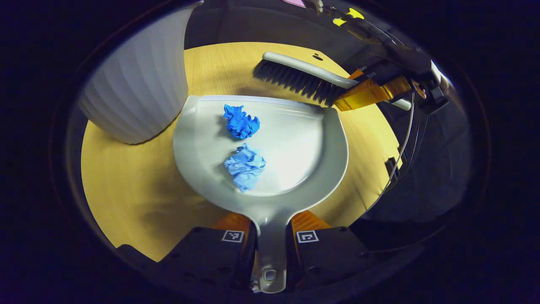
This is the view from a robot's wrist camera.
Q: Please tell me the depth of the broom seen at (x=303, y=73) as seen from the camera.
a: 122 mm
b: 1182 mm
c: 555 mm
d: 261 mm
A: a: 122 mm
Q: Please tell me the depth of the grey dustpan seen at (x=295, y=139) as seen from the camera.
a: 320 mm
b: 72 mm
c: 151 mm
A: c: 151 mm
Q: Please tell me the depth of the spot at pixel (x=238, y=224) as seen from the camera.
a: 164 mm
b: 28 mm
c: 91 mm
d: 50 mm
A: c: 91 mm
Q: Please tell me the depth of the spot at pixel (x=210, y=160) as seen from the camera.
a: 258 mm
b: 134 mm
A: b: 134 mm
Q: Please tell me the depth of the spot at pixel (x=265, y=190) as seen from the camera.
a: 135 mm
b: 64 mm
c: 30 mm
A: a: 135 mm
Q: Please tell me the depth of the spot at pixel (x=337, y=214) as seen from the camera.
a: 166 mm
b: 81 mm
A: a: 166 mm
